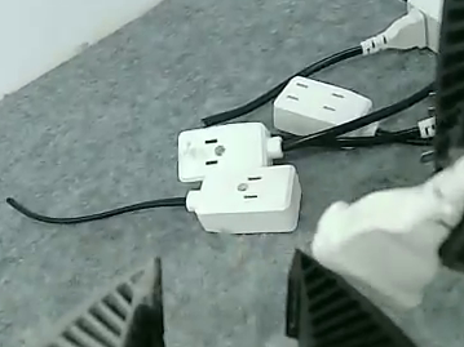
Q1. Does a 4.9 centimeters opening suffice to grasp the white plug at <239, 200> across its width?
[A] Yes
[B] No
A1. A

